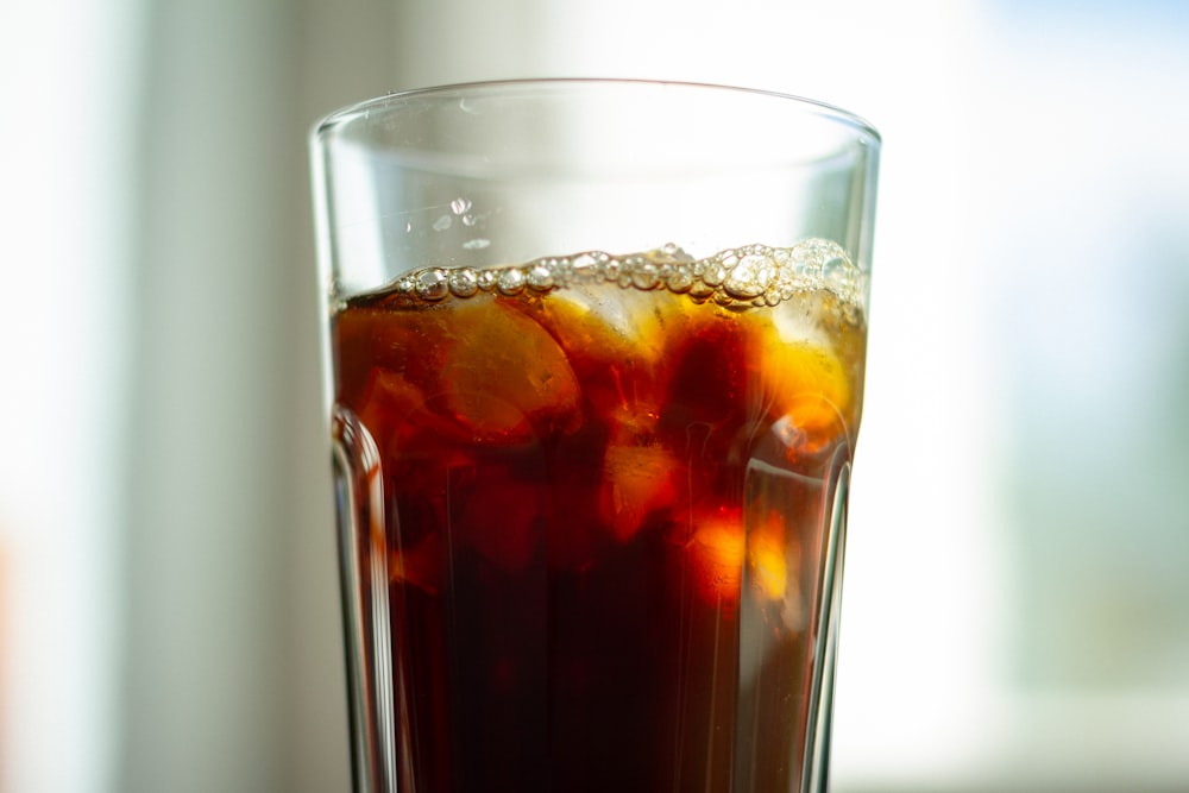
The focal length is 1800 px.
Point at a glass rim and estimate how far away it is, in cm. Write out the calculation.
Position in the image: (605, 82)
Endpoints: (325, 115), (876, 130)
Size in the image = √((876 − 325)² + (130 − 115)²) = 551 px
True size ≈ 8.4 cm
Distance = focal length × true size / size in the image = 1800 × 8.4 / 551 = 27.4 cm
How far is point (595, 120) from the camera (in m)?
0.267
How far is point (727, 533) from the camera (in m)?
0.270
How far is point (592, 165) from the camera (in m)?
0.268
